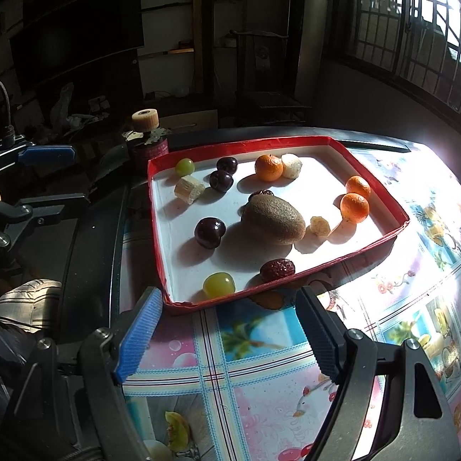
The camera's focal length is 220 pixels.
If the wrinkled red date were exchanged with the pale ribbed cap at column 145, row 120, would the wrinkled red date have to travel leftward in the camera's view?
yes
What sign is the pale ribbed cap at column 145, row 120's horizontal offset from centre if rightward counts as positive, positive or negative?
negative
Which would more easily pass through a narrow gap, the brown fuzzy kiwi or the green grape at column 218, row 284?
the green grape
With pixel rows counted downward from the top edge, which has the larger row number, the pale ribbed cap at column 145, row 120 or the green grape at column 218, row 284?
the green grape
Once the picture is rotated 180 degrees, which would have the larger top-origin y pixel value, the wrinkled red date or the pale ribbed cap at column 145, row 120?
the pale ribbed cap
